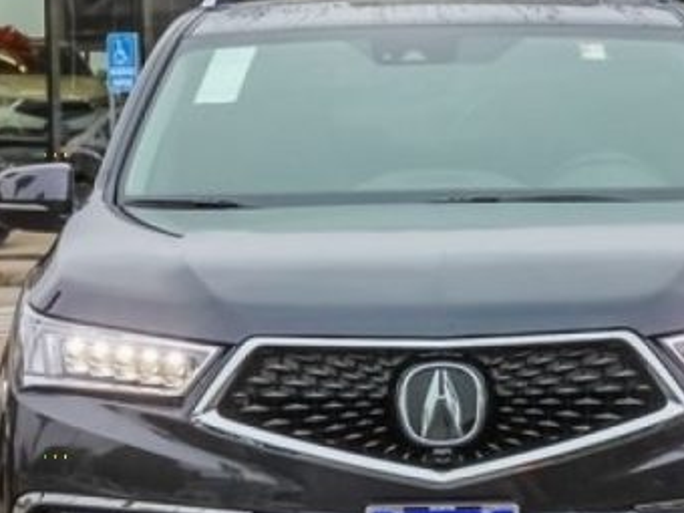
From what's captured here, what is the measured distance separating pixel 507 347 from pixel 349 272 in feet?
1.50

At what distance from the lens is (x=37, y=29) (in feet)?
136

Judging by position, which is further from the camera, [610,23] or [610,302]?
[610,23]

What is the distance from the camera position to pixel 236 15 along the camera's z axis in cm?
866

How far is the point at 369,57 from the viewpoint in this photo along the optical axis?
8274 millimetres

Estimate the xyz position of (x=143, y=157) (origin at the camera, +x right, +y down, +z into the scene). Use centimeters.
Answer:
(-52, -26, 801)

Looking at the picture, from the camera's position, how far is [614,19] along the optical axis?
334 inches

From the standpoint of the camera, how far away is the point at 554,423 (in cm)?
658

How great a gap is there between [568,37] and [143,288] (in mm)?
1923

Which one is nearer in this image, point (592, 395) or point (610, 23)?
point (592, 395)

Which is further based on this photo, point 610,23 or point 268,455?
point 610,23

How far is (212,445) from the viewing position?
6609mm

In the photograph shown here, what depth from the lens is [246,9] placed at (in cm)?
874

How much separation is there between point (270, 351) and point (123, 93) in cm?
2797

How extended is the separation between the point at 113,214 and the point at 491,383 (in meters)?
1.44

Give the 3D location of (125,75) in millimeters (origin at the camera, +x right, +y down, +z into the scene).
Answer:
(-2278, -1907, 32082)

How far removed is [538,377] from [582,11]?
7.16ft

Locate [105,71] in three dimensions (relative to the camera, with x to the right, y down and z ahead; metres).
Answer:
(-3.14, -2.46, 40.51)

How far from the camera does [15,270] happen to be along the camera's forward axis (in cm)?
2932

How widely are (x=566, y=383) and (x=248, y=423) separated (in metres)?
0.70

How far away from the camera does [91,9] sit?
40925 millimetres
